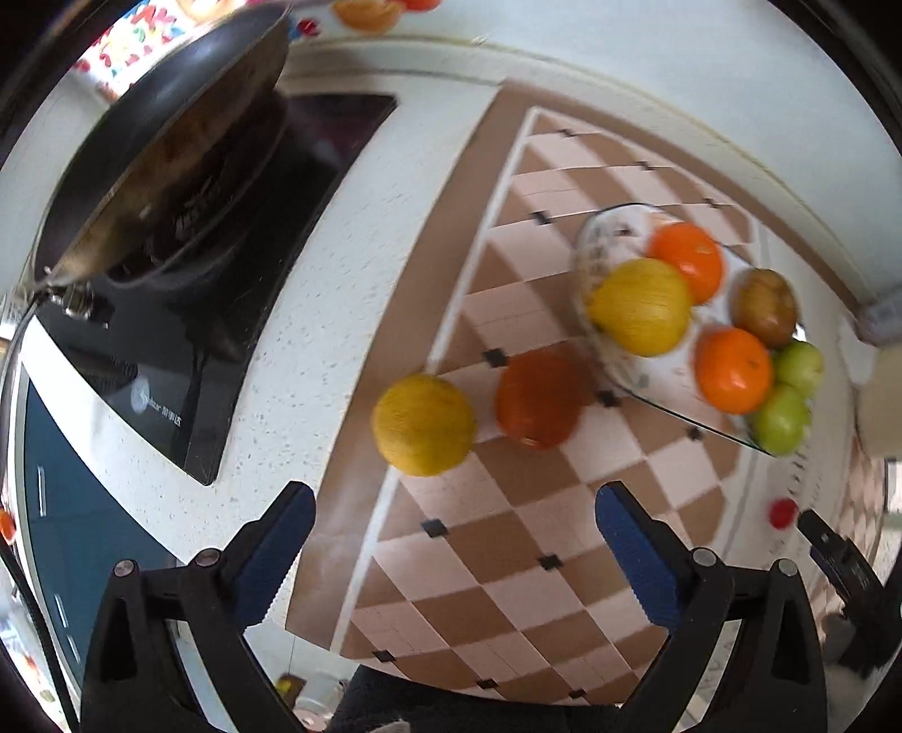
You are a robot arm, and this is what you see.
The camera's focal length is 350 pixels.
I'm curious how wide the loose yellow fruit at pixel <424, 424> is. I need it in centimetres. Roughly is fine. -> Somewhere near 6 centimetres.
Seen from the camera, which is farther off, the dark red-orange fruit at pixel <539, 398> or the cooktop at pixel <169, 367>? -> Probably the cooktop.
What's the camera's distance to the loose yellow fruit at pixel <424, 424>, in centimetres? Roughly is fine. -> Looks like 18 centimetres.
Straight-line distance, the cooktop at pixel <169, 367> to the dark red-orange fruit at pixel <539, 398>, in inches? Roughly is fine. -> Around 12 inches.
